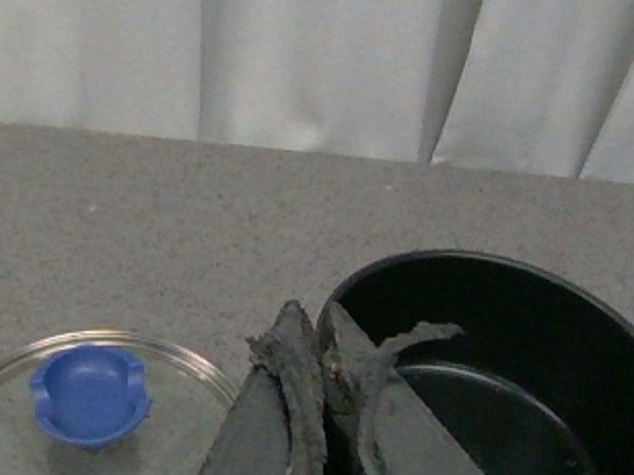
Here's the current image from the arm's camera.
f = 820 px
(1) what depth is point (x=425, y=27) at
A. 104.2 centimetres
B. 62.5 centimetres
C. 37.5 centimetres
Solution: B
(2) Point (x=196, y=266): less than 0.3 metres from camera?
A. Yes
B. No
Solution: B
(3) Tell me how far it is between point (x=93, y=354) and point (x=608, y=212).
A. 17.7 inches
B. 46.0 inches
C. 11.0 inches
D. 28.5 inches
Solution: A
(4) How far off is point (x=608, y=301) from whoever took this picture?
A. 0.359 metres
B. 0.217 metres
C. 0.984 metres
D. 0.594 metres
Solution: D
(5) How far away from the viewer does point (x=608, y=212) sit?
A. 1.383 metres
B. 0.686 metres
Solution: B
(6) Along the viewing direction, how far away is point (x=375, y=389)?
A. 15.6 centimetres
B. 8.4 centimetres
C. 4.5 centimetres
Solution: B
